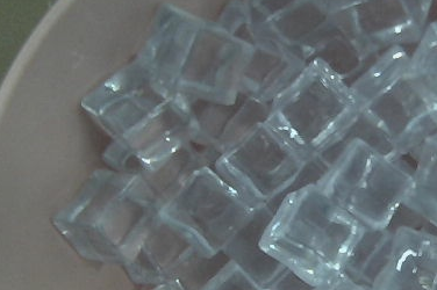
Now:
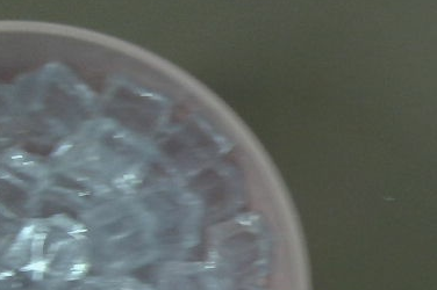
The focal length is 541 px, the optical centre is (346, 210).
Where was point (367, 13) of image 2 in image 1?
out of view
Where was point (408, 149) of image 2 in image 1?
out of view
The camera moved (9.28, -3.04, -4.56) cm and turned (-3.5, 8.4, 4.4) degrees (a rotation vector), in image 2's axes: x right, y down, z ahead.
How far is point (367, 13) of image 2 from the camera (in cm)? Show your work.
Match in image 1: out of view, so can't triangulate
Depth by eye ≈ 28.1 cm
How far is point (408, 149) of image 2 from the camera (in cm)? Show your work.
Match in image 1: out of view, so can't triangulate
Depth by eye ≈ 28.8 cm
